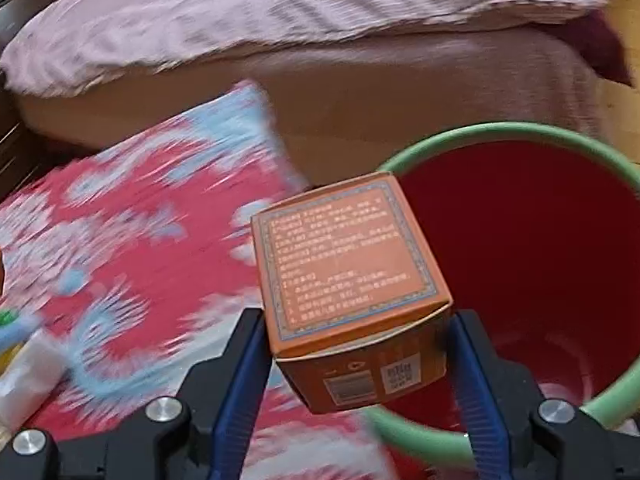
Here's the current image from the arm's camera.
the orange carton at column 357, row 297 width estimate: 4 centimeters
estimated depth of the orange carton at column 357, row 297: 11 centimeters
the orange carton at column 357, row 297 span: 6 centimeters
